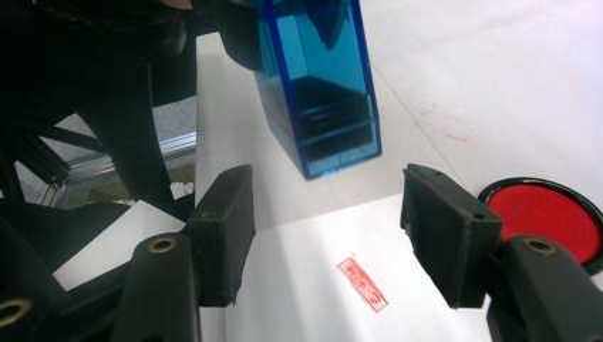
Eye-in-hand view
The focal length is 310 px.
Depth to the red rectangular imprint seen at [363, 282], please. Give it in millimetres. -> Roughly 187 millimetres from the viewpoint.
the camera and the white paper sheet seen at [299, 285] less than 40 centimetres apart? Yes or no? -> yes
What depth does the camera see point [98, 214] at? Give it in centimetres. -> It's roughly 30 centimetres from the lens.
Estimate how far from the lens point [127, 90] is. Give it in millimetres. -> Estimated at 353 millimetres.
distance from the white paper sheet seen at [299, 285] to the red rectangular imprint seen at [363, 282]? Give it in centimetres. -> Somewhere around 4 centimetres.
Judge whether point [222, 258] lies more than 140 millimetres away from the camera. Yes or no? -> no
